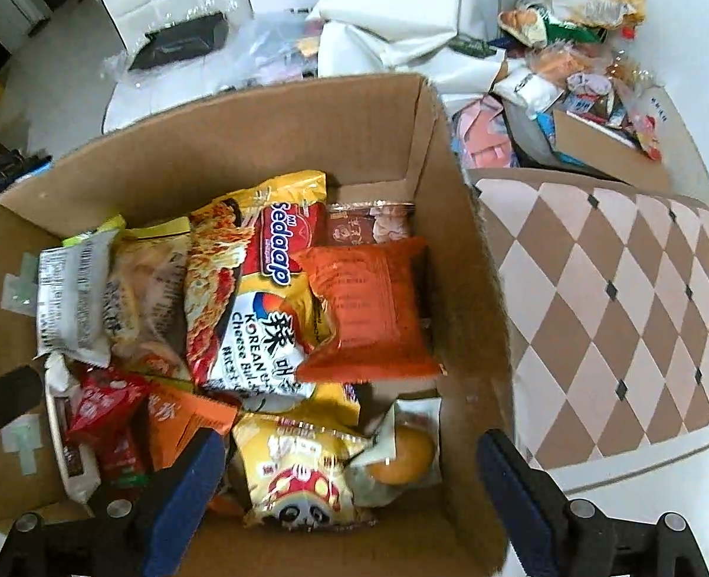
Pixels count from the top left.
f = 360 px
The distance between the camera and the surface at [198, 282] comes out to 21.9 cm.
The range from the camera to the surface at [502, 480] is 8.5 cm.
The surface at [551, 452] lies at roughly 22.1 cm from the camera.
The straight-line distance between the surface at [394, 152] and the surface at [368, 500] is 22.0 cm.
Compared with the surface at [368, 500], the surface at [394, 152] is farther from the lens by 5.1 cm.
Measured in 3D, the distance from the surface at [551, 452] to the surface at [506, 67] is 74.6 cm.
